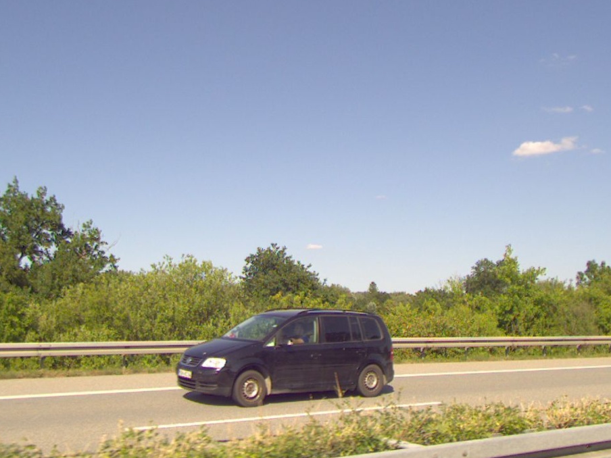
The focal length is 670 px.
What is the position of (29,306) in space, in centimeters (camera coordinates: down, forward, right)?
(219, 1906, -816)

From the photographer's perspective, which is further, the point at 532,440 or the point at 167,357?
the point at 167,357

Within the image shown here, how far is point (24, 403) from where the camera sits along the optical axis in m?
10.2

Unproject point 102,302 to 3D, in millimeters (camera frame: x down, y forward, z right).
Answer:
(2162, 20048, -6280)

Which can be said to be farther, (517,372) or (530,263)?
(530,263)

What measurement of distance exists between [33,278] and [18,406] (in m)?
35.5

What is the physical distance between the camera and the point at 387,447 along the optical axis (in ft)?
10.7

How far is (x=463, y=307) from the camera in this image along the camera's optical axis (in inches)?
1183

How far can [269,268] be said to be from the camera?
5125 centimetres

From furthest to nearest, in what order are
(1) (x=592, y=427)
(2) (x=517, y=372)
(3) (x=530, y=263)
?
(3) (x=530, y=263), (2) (x=517, y=372), (1) (x=592, y=427)

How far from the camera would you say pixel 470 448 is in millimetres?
3626

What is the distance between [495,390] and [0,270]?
3639 cm

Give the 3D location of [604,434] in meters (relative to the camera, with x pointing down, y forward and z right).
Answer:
(1.29, 4.35, 1.93)

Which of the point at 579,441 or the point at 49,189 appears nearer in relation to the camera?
the point at 579,441

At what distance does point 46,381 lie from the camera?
42.0ft

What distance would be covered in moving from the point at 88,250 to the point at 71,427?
141 ft

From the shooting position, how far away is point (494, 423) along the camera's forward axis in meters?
4.31

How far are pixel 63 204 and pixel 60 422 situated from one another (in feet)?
140

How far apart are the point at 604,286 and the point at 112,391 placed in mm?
30566

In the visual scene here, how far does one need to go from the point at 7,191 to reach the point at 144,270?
31516 millimetres

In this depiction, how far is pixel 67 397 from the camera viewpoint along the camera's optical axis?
1102 cm

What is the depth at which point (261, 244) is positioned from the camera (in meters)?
53.7

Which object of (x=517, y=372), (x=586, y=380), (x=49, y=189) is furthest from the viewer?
(x=49, y=189)
